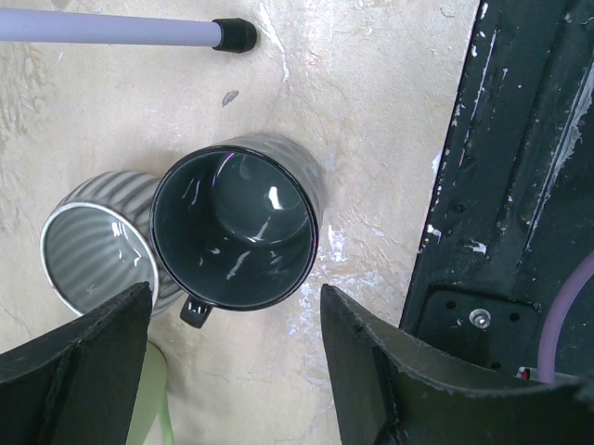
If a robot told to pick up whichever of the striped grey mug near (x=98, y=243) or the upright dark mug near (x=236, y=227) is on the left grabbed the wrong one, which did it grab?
the upright dark mug
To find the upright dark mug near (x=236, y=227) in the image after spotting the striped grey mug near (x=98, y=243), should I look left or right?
right
